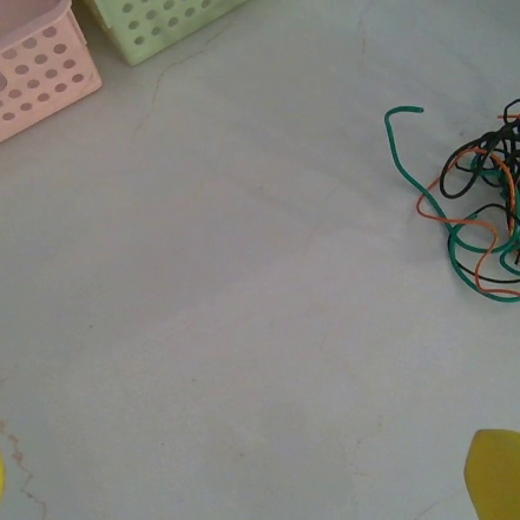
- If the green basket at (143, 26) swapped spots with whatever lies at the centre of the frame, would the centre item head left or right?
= left
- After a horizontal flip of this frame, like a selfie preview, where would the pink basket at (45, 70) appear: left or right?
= right
